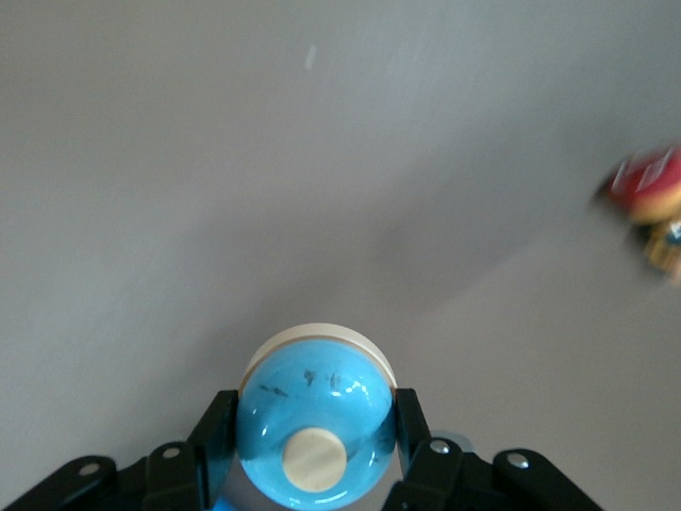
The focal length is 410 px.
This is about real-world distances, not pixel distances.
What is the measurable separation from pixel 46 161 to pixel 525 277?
12.33 inches

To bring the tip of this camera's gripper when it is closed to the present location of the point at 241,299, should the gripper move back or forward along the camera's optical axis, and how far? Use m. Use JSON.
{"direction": "forward", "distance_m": 0.109}

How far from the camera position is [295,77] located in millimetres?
243

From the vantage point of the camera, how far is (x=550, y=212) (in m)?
0.260

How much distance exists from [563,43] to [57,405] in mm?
407

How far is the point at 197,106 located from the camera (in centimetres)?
24.7

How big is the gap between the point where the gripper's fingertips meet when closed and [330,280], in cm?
11.5

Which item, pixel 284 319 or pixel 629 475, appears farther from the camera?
pixel 629 475

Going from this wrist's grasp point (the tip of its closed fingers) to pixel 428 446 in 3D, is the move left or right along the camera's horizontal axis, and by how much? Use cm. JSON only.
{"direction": "right", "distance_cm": 3.4}

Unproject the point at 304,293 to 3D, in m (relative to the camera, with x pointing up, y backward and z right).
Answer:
(-0.024, -0.272, -0.025)

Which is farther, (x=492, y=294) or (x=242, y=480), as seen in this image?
(x=242, y=480)

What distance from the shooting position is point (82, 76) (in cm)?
24.3

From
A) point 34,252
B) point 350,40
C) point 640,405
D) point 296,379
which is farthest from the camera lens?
point 640,405

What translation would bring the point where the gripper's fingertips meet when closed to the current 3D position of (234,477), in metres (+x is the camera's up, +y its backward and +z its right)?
(-0.104, -0.139, -0.069)

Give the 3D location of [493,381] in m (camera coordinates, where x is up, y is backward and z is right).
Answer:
(-0.087, -0.286, 0.105)

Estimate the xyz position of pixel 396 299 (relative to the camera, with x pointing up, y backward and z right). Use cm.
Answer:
(-2.8, -27.3, 3.5)

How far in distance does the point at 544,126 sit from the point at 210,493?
0.838ft

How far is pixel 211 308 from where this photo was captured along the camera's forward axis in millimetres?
274

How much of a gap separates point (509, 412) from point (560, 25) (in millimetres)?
252

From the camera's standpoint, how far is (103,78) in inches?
9.57

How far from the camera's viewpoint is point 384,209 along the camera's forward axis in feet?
0.854

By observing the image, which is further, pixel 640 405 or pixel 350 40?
pixel 640 405

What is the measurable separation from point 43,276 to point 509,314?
0.311 meters

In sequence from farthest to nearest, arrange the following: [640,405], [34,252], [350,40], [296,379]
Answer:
[640,405] > [34,252] > [350,40] > [296,379]

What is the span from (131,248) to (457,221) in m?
0.210

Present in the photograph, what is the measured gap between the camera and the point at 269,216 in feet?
0.857

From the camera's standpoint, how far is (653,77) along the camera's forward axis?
24.3cm
